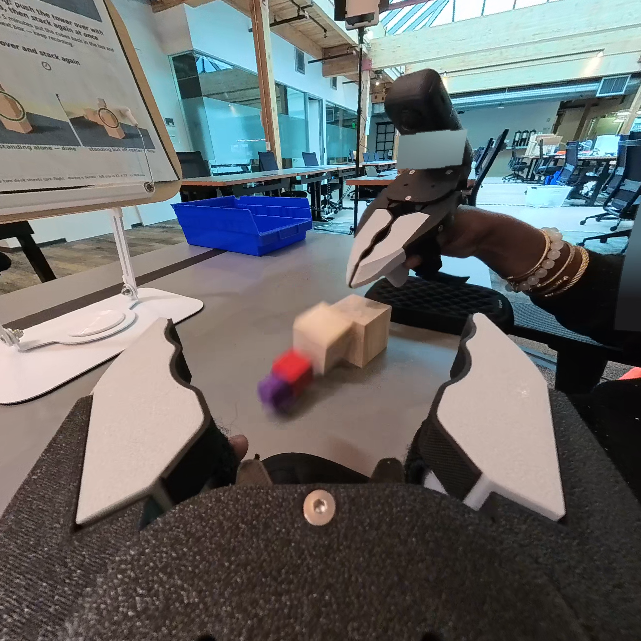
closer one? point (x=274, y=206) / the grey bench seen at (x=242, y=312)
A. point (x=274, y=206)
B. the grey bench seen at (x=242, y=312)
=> B
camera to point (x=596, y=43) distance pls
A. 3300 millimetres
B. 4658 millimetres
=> B
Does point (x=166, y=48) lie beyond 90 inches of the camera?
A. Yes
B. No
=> A
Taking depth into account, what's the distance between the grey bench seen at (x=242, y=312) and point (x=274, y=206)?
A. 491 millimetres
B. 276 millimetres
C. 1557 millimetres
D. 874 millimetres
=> A
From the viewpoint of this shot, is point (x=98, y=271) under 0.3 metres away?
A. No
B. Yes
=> A
